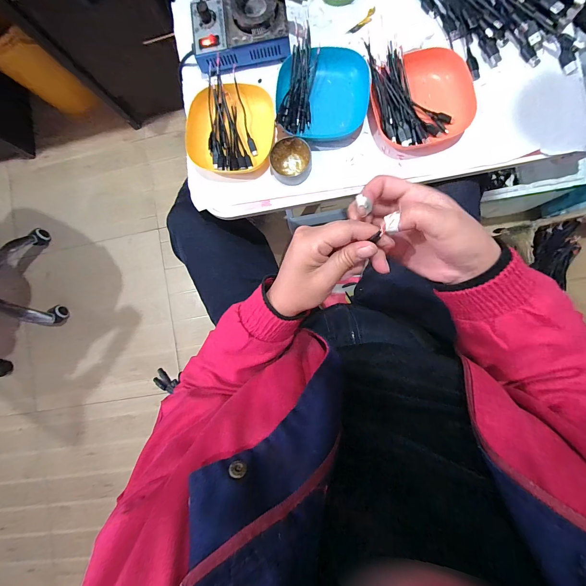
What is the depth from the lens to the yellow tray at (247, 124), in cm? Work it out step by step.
Edges: (229, 83), (229, 174)
Physical size across the view ≈ 14.6 cm
Size in pixels = 174 - 83 = 91 px
Focal length ≈ 280 px
Distance from the camera = focal length * physical size / size in pixels = 280 * 14.6 / 91 = 44.9 cm
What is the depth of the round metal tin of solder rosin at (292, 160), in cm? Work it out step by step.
Edges: (290, 136), (290, 185)
Physical size across the view ≈ 7.7 cm
Size in pixels = 185 - 136 = 49 px
Distance from the camera = focal length * physical size / size in pixels = 280 * 7.7 / 49 = 44.0 cm
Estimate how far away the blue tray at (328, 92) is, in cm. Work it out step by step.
Edges: (322, 47), (322, 150)
Physical size across the view ≈ 16.2 cm
Size in pixels = 150 - 47 = 103 px
Distance from the camera = focal length * physical size / size in pixels = 280 * 16.2 / 103 = 44.0 cm
